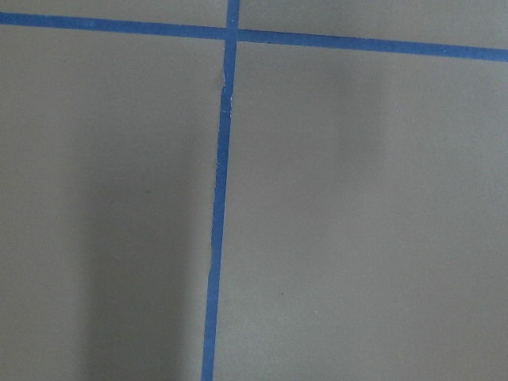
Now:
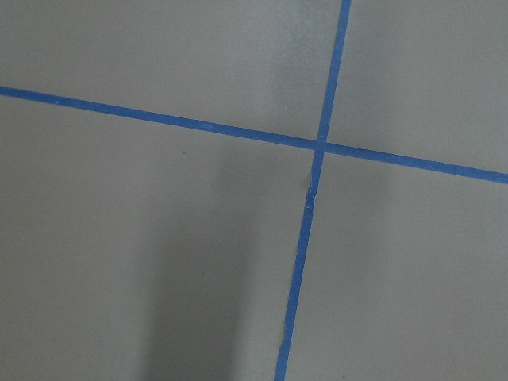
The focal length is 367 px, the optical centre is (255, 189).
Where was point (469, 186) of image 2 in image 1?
[410, 65]
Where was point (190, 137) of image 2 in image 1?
[70, 40]
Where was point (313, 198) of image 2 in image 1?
[229, 99]
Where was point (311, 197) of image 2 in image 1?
[226, 98]
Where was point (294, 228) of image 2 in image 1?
[210, 138]
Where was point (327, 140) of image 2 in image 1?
[238, 26]
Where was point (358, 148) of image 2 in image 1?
[277, 31]
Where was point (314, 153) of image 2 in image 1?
[225, 44]
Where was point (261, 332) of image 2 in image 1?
[186, 259]
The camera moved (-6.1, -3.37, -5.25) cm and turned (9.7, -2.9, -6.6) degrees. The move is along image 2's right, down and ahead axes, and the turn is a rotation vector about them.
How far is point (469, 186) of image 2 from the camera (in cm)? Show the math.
Same point in image 1: (410, 65)
Lens distortion: small
Without the rotation = (410, 65) rotated by (-9.7, 2.9, 6.6) degrees = (436, 148)
Parallax in y = 148 - 186 = -38 px
Pixels from centre = 148 - 189 = -41 px
Depth = (focal length × move down - pixels from centre × move ahead) / parallax = (367 × (-3.37) - (-41) × (-5.25)) / (-38) = (-1236.79 - 215.25) / (-38) = -1452.04 / (-38) = 38.2 cm
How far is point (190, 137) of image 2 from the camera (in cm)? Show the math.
Same point in image 1: (70, 40)
Lens distortion: small
Without the rotation = (70, 40) rotated by (-9.7, 2.9, 6.6) degrees = (115, 93)
Parallax in x = 115 - 190 = -75 px
Pixels from centre = 115 - 255 = -140 px
Depth = (focal length × move right - pixels from centre × move ahead) / parallax = (367 × (-6.1) - (-140) × (-5.25)) / (-75) = (-2238.7 - 735) / (-75) = -2973.7 / (-75) = 39.6 cm
